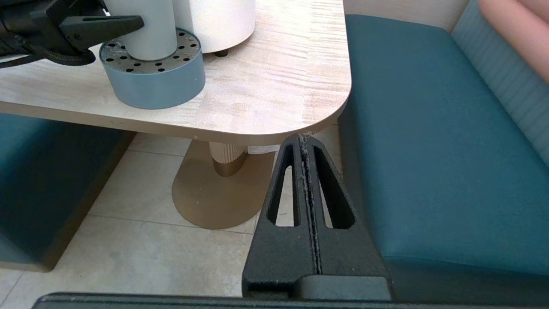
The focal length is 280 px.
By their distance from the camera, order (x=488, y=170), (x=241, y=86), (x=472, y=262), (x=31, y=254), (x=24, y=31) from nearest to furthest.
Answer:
(x=24, y=31), (x=241, y=86), (x=472, y=262), (x=488, y=170), (x=31, y=254)

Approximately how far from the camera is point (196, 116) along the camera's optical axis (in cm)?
33.6

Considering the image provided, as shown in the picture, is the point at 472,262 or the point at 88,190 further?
the point at 88,190

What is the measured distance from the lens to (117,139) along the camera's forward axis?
113.7cm

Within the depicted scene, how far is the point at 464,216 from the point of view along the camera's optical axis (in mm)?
601

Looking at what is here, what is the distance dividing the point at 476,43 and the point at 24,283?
1783mm

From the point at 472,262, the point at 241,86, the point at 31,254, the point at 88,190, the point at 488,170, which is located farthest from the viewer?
the point at 88,190

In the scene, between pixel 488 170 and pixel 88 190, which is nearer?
pixel 488 170

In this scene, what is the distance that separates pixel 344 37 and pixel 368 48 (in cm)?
66.8

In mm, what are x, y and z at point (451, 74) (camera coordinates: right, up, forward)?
(635, 291, 963)

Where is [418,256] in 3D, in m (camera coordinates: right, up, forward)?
(0.294, -0.202, 0.550)

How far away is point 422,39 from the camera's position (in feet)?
3.701

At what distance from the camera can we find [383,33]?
1.152 m

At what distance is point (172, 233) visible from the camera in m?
1.001

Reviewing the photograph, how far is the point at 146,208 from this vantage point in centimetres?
106.1

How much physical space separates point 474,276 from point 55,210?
44.20 inches

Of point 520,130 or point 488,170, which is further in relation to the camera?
point 520,130

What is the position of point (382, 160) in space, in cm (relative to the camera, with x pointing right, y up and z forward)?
(27.9, -1.1, 69.7)

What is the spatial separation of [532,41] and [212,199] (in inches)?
45.73

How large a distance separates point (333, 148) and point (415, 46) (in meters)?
0.545

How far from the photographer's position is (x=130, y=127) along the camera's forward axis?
1.079 feet

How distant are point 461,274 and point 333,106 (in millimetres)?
495

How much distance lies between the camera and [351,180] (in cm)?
84.1
